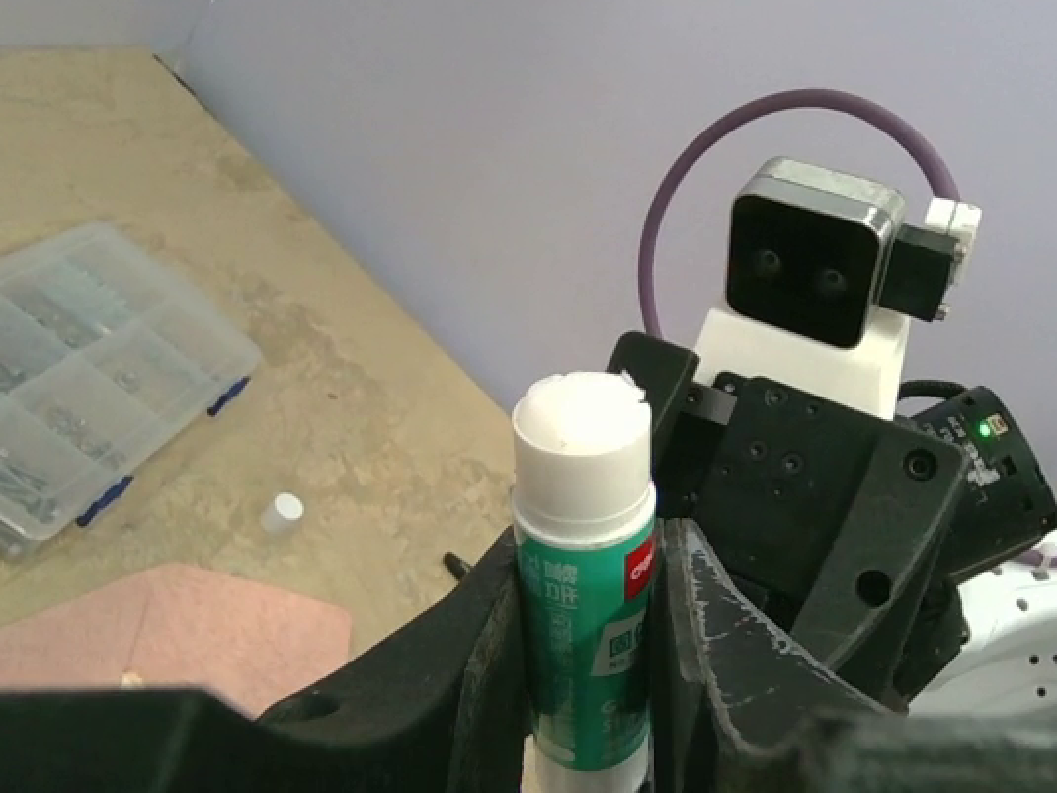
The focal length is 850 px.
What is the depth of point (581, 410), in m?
0.106
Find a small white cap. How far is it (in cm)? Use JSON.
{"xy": [281, 515], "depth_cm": 54.4}
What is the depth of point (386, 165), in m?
0.800
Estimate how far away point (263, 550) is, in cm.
53.7
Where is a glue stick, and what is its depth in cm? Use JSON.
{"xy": [585, 495], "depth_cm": 10.4}
